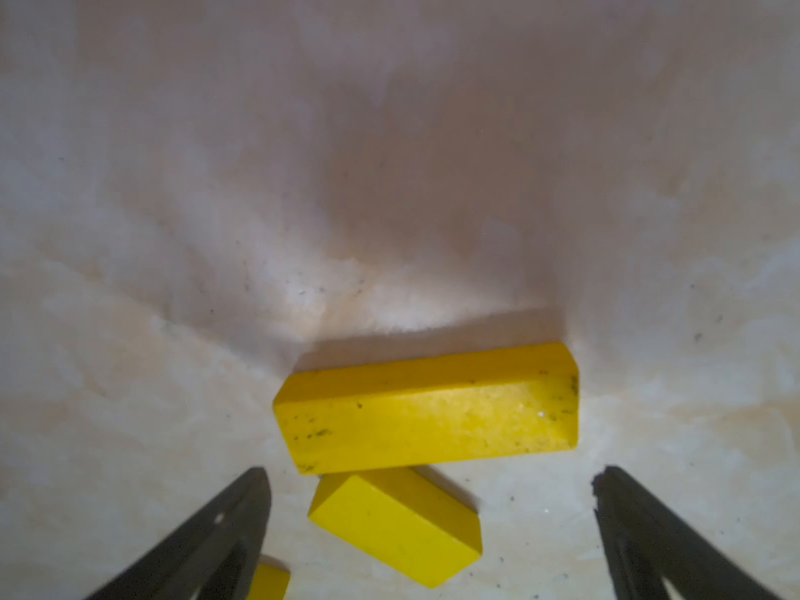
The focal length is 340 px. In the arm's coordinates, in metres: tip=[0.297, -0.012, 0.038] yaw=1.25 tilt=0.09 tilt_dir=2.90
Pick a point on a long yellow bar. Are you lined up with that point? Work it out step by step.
Long yellow bar: at (427, 411)
Spot straight below the gripper: (431, 452)
Gap right in the picture ≈ -0.001 m
Gap up in the picture ≈ 0.015 m
Picture right, in the arm's axes = (cos(yaw), sin(yaw)) = (cos(1.25), sin(1.25)) = (0.315, 0.949)
Picture up, in the arm's axes = (-sin(yaw), cos(yaw)) = (-0.949, 0.315)
Move = gap right * picture right + gap up * picture up = -0.001 * (0.315, 0.949) + 0.015 * (-0.949, 0.315) = (-0.015, 0.004) m
Goal = tip + move = (0.297, -0.012) + (-0.015, 0.004) = (0.282, -0.008) m
Distance to move = sqrt((-0.015)^2 + 0.004^2) = 0.016 m
Lined up (within 0.02 m)? 0.016 < 0.02, so yes
